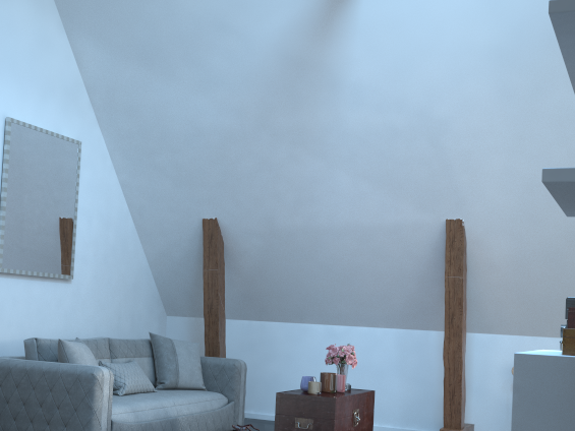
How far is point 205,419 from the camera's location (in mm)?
7129

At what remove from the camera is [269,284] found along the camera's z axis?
846cm

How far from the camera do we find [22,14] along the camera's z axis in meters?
7.06

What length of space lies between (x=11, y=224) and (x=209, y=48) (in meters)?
2.07

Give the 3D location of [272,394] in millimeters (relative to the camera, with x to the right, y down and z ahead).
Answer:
(-146, 1735, 8631)

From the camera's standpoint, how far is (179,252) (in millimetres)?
8595

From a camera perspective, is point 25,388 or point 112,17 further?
point 112,17

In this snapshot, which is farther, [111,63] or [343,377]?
[111,63]

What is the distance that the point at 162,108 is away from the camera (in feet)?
25.3

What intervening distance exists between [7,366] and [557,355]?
4072mm

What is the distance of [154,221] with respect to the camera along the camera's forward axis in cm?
847

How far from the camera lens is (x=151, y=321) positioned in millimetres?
8866

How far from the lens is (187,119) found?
768 cm

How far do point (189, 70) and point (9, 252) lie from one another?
2060 mm

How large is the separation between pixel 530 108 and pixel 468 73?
0.51 m

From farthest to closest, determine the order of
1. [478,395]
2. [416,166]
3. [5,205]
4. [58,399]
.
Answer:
1. [478,395]
2. [416,166]
3. [5,205]
4. [58,399]

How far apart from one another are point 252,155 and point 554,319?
2.88 metres

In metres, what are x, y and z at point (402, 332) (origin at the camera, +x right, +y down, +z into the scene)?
(1.05, 1.07, 8.25)

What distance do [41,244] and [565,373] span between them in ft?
16.7

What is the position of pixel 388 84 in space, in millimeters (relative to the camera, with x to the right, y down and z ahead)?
(753, -978, 6922)

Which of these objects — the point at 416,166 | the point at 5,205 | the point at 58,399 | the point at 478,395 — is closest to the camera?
the point at 58,399

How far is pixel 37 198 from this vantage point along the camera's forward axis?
23.4ft

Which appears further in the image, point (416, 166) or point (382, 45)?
point (416, 166)
